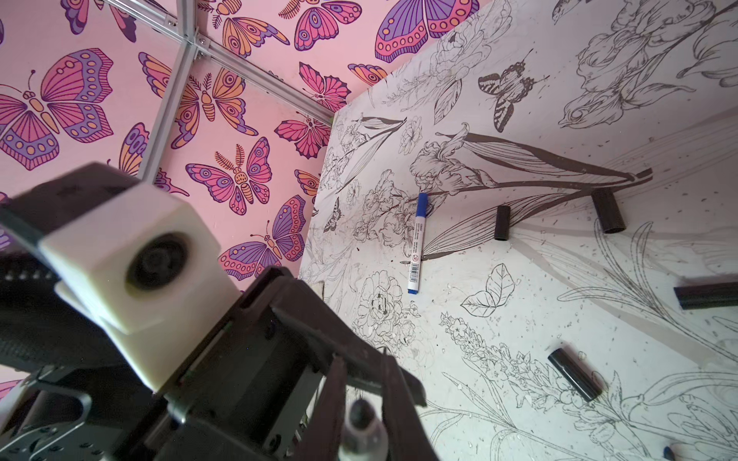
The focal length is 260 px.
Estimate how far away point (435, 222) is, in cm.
36.3
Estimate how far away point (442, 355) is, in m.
0.306
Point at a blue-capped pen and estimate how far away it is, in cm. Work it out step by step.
Location: (416, 243)
Edges: (412, 294), (423, 192)
Apparent size = √((423 - 412)² + (294 - 192)²) = 103 px
Actual size ≈ 13.7 cm
Depth = focal length × actual size / apparent size = 260 × 13.7 / 103 = 34.6 cm
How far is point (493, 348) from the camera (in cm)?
26.2
